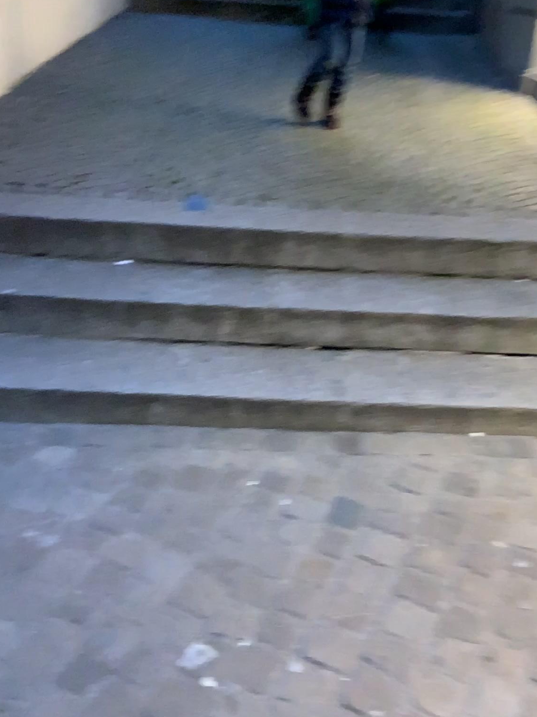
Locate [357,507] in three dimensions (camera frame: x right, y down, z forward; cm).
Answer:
(22, 37, 189)

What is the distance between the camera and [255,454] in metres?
2.06

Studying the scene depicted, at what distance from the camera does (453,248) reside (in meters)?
2.59

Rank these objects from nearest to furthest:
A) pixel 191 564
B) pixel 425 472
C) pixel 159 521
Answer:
pixel 191 564 → pixel 159 521 → pixel 425 472

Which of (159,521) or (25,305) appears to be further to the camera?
(25,305)

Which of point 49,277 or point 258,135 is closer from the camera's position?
point 49,277

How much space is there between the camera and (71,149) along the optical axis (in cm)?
312

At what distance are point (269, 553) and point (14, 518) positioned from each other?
0.61 m

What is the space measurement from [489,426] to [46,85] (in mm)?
3101

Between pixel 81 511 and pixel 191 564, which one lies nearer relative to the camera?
pixel 191 564

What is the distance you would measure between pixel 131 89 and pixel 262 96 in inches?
29.2

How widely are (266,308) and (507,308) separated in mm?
767

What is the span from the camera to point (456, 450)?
212cm

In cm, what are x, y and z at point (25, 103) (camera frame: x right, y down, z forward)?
(-122, -127, 369)

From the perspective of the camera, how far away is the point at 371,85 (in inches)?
181

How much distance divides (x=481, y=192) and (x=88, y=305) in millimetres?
1639

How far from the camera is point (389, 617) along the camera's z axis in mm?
1583

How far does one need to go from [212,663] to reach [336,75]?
3.10 meters

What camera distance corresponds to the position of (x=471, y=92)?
14.9 feet

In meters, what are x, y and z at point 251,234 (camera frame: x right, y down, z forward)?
(-0.06, -0.42, 2.53)

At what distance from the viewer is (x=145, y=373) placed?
2.17 m

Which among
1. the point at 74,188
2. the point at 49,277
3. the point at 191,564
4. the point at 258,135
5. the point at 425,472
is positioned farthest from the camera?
the point at 258,135

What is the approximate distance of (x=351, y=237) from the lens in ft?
8.37
